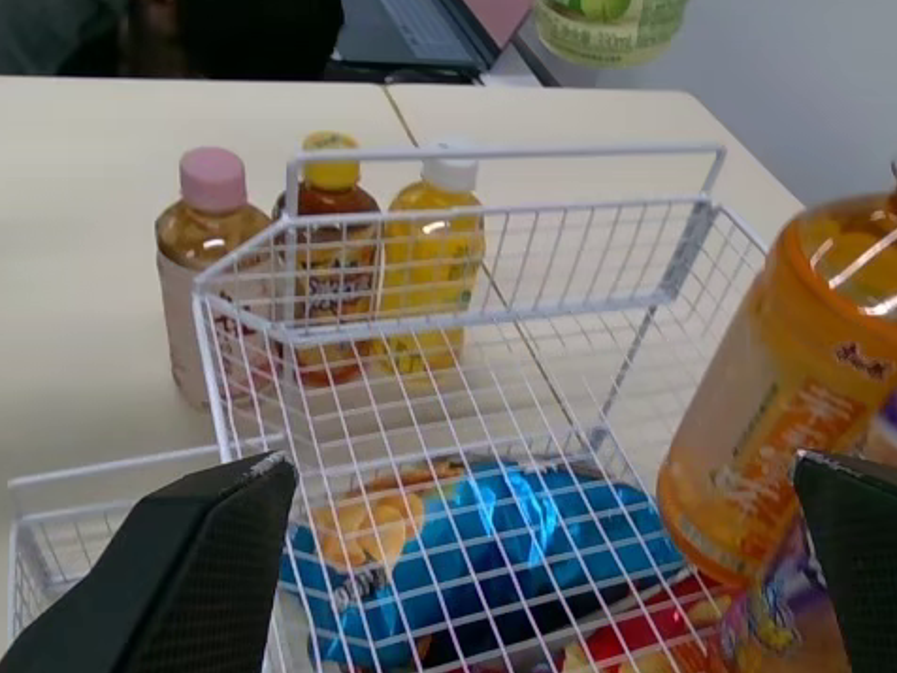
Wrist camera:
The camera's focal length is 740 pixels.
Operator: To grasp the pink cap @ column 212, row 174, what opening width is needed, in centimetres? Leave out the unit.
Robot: 3.0
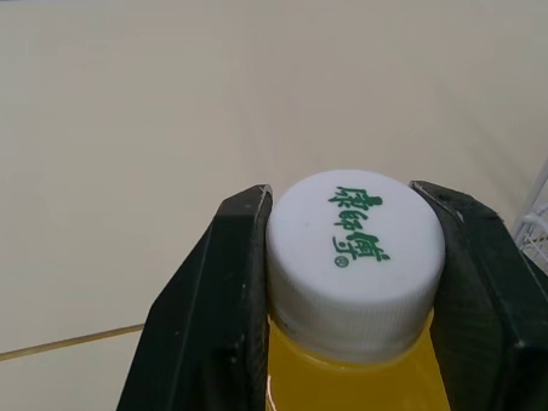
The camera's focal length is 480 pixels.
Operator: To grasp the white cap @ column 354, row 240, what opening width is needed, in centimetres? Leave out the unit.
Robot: 2.7
